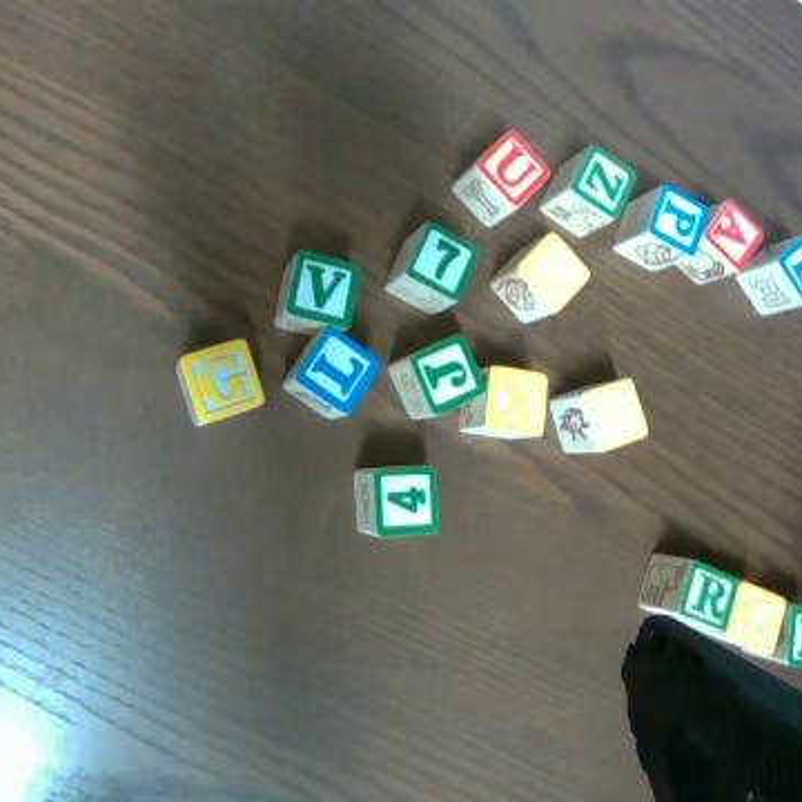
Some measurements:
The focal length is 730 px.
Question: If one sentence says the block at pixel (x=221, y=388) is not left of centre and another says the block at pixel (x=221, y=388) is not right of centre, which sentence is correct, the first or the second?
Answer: The second.

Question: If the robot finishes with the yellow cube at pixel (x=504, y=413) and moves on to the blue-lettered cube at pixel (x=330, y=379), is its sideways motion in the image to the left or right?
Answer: Left.

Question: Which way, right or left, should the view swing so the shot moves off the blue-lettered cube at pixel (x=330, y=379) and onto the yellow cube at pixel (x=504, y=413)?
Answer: Right.

